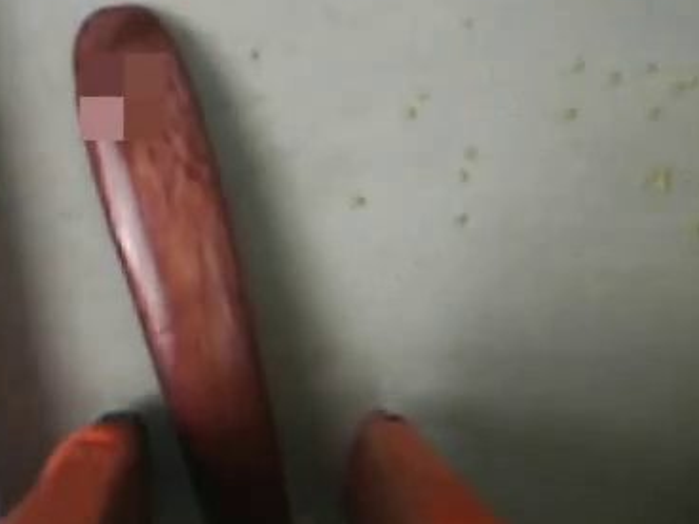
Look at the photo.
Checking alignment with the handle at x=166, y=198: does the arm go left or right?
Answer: left
